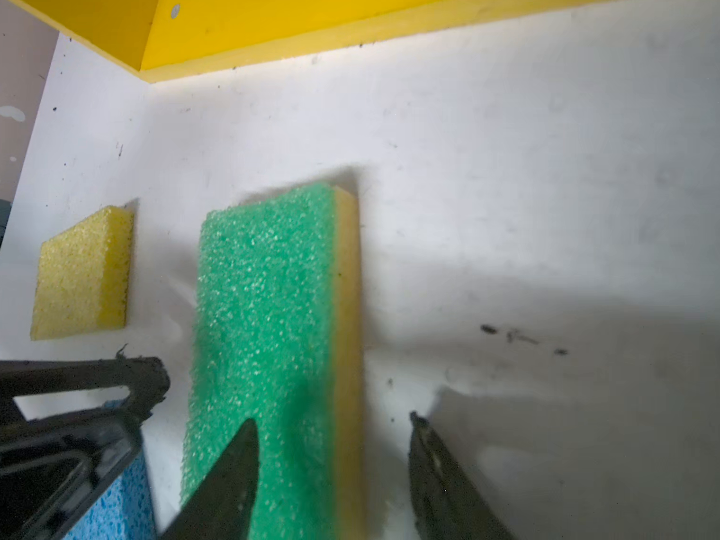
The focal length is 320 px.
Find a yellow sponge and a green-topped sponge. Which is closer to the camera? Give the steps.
Yellow sponge: at (85, 258), depth ~ 22.1 cm
Green-topped sponge: at (277, 355), depth ~ 10.7 cm
Comparison: 10.7 < 22.1
Closer: green-topped sponge
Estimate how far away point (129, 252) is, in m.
0.217
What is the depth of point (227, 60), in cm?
17.8
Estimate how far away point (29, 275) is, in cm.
32.7
